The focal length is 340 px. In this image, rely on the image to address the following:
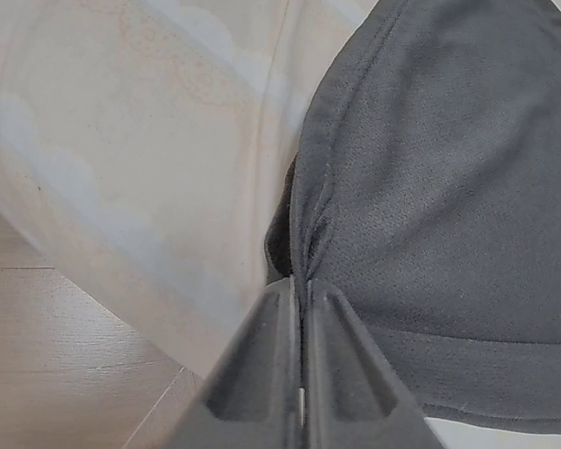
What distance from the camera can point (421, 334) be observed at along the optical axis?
0.425 feet

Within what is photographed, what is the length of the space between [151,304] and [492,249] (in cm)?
14.7

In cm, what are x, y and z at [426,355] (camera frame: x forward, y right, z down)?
(12.8, 5.4, 5.3)

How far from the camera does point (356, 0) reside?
0.156m

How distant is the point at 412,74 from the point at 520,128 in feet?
0.297

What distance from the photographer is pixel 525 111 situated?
0.189m

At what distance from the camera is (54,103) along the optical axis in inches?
3.91

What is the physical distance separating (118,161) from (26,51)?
0.181ft

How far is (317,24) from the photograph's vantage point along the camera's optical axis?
0.464 ft

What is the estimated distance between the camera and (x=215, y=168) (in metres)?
0.115

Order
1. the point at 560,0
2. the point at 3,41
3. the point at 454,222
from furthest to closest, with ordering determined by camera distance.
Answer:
the point at 560,0 → the point at 454,222 → the point at 3,41

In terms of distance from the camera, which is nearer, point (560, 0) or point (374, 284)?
point (374, 284)

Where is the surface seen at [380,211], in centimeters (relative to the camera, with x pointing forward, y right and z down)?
(13.0, 3.8, -0.4)

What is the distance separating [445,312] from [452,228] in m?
0.036

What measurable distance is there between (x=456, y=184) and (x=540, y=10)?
29.5cm

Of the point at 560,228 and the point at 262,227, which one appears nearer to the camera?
the point at 262,227

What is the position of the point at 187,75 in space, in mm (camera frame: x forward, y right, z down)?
(115, -35, -53)

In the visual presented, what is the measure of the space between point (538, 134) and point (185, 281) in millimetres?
230

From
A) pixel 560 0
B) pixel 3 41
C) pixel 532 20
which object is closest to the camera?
pixel 3 41

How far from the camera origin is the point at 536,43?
0.227 metres

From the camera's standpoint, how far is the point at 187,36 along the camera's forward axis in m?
0.117

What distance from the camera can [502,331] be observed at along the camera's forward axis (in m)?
0.143
